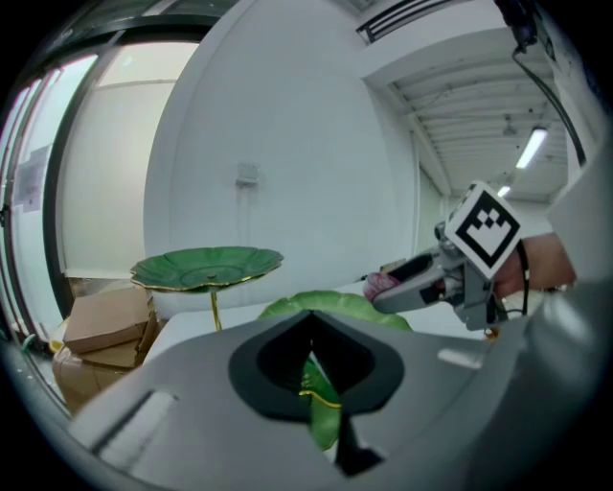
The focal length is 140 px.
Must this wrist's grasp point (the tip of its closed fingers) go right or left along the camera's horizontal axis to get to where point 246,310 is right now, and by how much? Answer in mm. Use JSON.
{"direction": "left", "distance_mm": 222}

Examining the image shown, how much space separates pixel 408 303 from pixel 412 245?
1924 mm

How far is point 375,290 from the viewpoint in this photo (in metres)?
0.173

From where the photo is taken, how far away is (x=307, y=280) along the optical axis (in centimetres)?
72.2

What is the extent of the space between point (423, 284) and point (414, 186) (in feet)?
6.512

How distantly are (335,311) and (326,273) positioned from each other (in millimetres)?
566

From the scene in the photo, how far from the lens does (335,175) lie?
0.756 m

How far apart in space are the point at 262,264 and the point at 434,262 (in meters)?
0.203

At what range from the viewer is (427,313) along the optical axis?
1.361 feet

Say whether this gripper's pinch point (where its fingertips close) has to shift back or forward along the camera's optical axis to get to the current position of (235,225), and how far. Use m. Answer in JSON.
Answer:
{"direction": "forward", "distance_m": 0.402}

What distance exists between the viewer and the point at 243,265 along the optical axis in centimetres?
18.4

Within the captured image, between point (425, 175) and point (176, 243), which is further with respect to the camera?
point (425, 175)

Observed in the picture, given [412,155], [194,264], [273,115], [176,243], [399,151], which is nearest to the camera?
[194,264]

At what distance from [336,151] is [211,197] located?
0.686 meters

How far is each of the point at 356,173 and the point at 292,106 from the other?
21.10 inches

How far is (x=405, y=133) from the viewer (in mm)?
1333

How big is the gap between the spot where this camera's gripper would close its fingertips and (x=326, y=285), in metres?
0.727

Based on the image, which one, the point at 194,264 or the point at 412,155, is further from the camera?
the point at 412,155

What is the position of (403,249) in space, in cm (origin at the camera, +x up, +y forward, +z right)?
(-12.7, 142.9, 107.5)

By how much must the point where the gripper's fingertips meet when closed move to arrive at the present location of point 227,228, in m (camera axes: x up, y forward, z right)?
(0.090, 0.387, -0.305)

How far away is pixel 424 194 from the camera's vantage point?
2381 mm

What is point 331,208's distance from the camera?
2.504 feet

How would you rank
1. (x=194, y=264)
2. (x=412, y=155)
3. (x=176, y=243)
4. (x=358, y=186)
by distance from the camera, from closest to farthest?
(x=194, y=264) → (x=176, y=243) → (x=358, y=186) → (x=412, y=155)

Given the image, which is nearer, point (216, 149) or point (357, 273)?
point (216, 149)

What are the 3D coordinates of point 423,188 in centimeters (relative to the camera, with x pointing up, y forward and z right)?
(99.6, 232.4, 232.2)

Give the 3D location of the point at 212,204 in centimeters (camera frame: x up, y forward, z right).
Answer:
(12.1, 45.6, -34.1)

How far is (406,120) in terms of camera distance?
49.45 inches
